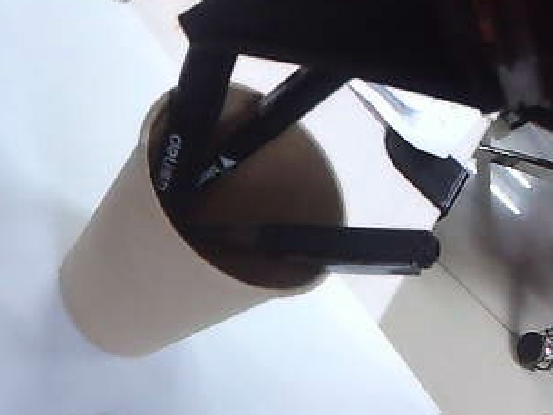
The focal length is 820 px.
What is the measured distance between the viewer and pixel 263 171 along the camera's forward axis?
0.288 metres

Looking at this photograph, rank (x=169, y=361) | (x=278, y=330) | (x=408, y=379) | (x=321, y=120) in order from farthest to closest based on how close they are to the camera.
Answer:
(x=321, y=120)
(x=408, y=379)
(x=278, y=330)
(x=169, y=361)

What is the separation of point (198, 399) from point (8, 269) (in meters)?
0.088

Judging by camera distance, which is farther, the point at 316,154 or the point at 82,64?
the point at 82,64

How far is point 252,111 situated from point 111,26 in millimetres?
143

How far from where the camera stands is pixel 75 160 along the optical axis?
1.105 feet

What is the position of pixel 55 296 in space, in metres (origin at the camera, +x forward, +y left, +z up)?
(0.305, 0.082, -0.033)

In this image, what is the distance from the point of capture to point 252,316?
35.3cm

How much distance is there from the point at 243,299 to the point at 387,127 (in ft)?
0.797

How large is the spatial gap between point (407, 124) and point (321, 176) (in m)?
0.207

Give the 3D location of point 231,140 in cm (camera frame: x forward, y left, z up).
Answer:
(27.1, 1.5, 2.2)

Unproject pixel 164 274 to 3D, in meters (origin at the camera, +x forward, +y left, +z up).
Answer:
(0.251, 0.034, -0.020)

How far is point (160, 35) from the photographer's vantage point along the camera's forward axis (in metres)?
0.399

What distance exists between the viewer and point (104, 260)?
0.273 meters

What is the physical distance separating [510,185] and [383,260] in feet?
6.015

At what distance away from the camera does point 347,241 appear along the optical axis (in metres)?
0.245

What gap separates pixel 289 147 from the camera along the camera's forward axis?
0.285 m

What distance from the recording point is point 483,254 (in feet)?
5.989

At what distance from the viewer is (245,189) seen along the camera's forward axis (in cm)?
28.9

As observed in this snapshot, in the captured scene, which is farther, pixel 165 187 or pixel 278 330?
pixel 278 330

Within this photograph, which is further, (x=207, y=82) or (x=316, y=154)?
(x=316, y=154)

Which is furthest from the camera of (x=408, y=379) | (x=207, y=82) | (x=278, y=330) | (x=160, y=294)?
(x=408, y=379)

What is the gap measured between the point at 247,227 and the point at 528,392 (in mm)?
1566
